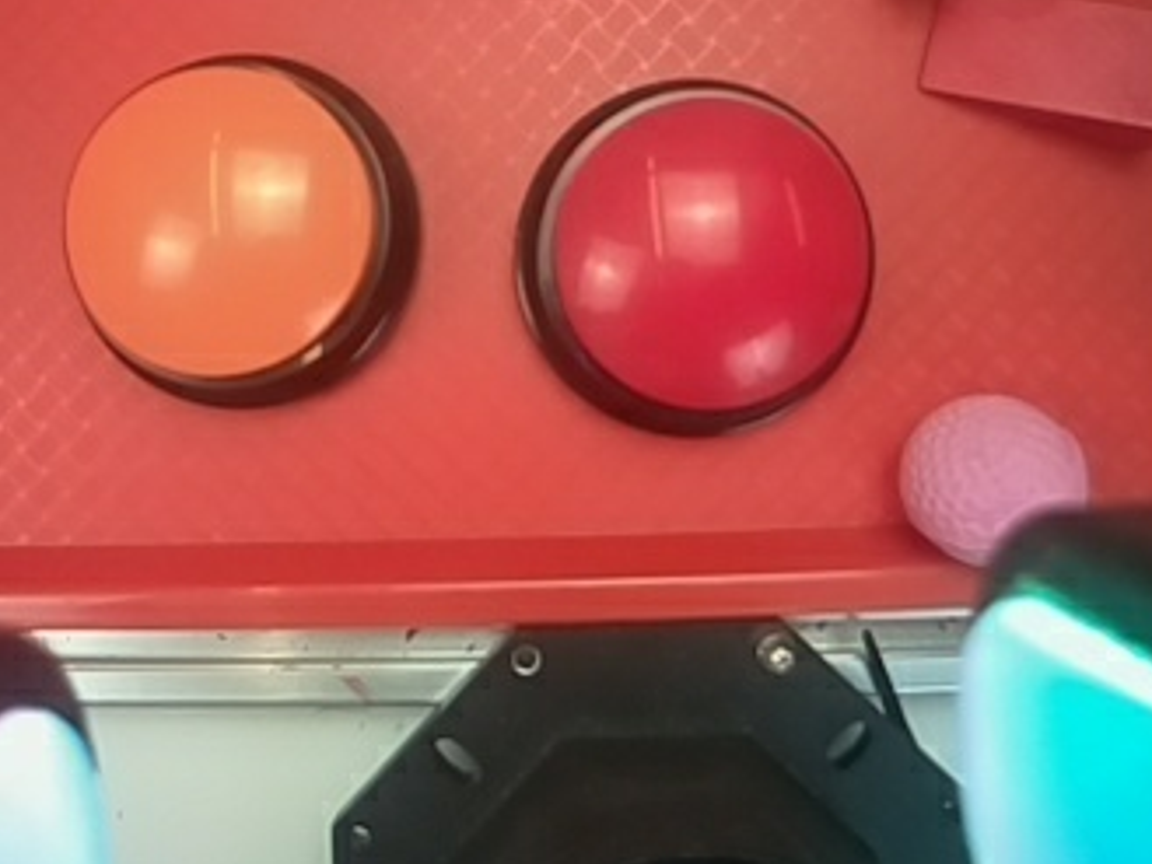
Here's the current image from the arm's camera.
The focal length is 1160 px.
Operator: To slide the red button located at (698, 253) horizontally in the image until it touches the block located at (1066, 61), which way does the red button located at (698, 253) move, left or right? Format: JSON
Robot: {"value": "right"}
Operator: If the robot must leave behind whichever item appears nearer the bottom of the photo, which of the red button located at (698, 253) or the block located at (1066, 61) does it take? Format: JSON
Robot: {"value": "the block"}
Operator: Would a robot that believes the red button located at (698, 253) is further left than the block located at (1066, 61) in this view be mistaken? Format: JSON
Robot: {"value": "no"}
